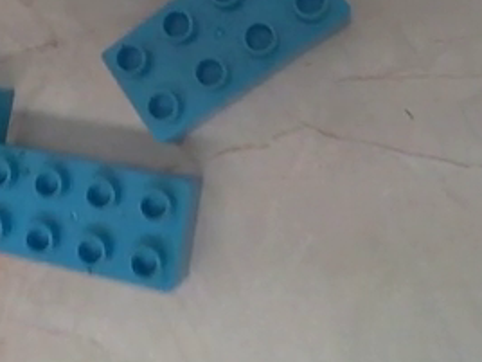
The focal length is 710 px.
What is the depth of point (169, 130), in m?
0.197
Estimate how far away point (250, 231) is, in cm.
20.8
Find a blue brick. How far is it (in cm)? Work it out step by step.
Location: (87, 213)
Edge pixels: (75, 269), (95, 159)
Span in the image = sqrt((95 - 75)^2 + (269 - 159)^2) = 112 px
Physical span: about 3.2 cm
Depth = focal length * physical span / span in the image = 710 * 3.2 / 112 = 20.3 cm
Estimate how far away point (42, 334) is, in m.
0.225
